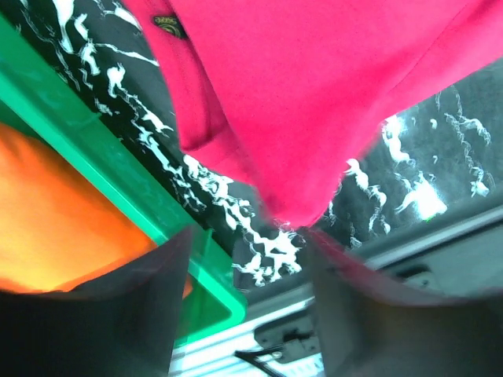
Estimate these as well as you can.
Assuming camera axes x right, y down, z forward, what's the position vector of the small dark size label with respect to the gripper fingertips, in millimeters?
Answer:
(-49, -121, 34)
